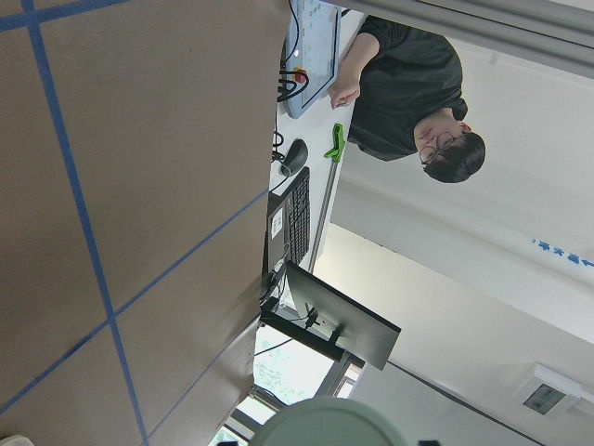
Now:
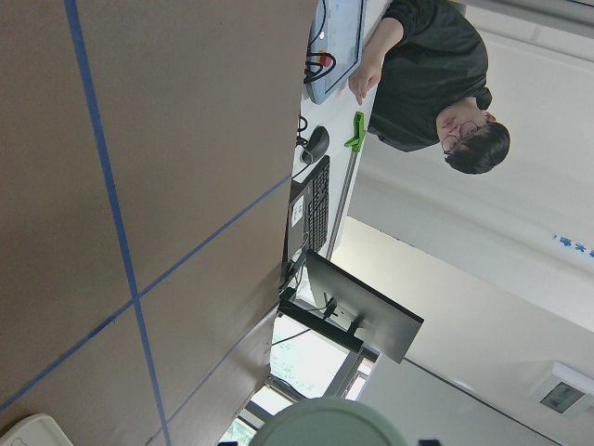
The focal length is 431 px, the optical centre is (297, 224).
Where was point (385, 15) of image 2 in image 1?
[361, 30]
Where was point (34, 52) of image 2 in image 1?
[2, 88]
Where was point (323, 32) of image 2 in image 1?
[297, 49]
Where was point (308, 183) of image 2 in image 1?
[288, 195]
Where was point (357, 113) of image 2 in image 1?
[336, 125]
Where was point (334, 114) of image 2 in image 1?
[312, 128]
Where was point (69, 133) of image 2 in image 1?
[39, 163]
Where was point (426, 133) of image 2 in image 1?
[404, 143]
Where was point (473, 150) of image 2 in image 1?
[450, 161]
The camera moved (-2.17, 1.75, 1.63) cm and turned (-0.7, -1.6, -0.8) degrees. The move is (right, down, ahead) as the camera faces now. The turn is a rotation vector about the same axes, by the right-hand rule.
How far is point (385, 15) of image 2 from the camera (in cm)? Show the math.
Same point in image 1: (361, 30)
Lens distortion: small
With the camera's turn undone = (361, 30) rotated by (0.7, 1.6, 0.8) degrees = (377, 24)
Parallax in y = 24 - 15 = 9 px, too small to triangulate
Estimated depth ≈ 119.4 cm
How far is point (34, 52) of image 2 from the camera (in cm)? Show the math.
Same point in image 1: (2, 88)
Lens distortion: small
With the camera's turn undone = (2, 88) rotated by (0.7, 1.6, 0.8) degrees = (20, 81)
Parallax in y = 81 - 52 = 29 px
Pixels from centre = 81 - 224 = -143 px
Depth = (focal length * move down - pixels from centre * move ahead) / parallax = (431 * 1.75 - (-143) * 1.63) / 29 = (754.25 - (-233.09)) / 29 = 987.34 / 29 = 34.0 cm
